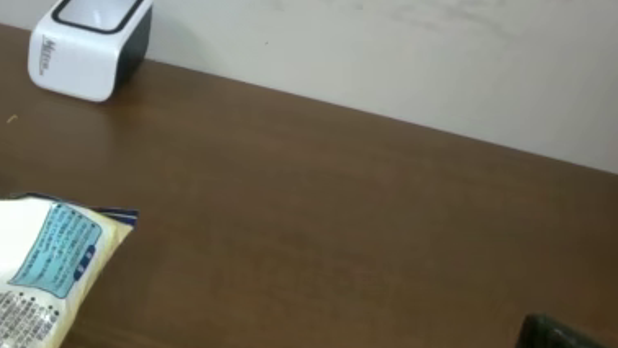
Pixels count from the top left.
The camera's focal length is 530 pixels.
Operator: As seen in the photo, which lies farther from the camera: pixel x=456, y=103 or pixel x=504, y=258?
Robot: Looking at pixel x=456, y=103 and pixel x=504, y=258, the one further back is pixel x=456, y=103.
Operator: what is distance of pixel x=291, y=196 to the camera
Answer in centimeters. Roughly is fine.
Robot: The camera is separated from pixel x=291, y=196 by 45 centimetres.
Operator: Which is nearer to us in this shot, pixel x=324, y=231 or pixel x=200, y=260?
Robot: Looking at pixel x=324, y=231 and pixel x=200, y=260, the camera sits closer to pixel x=200, y=260.
